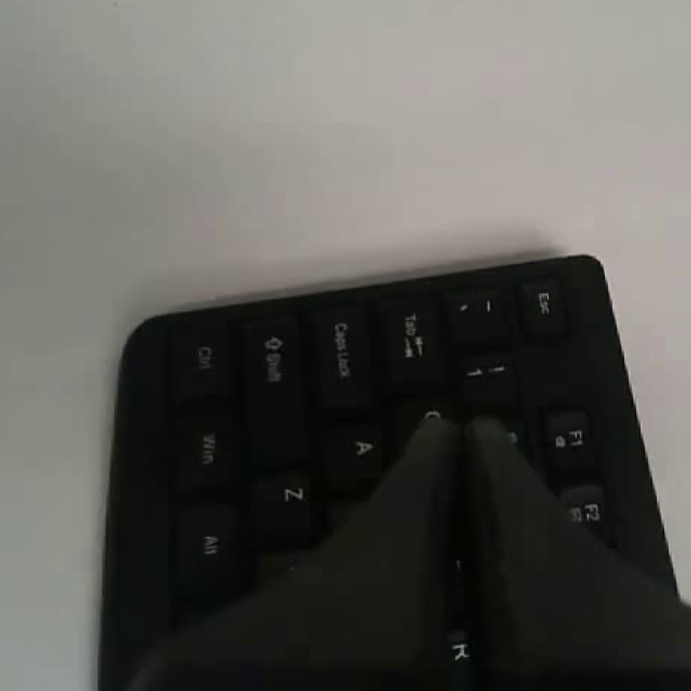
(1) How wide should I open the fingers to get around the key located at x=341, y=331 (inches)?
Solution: Around 0.6 in.
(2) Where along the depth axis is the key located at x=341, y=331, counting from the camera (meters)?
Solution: Around 0.202 m.
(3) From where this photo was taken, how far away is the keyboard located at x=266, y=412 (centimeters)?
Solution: Around 19.5 cm.
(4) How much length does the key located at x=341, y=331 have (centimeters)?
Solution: Around 2.8 cm.
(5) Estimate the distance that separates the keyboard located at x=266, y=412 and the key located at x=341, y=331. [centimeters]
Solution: Around 2.9 cm.
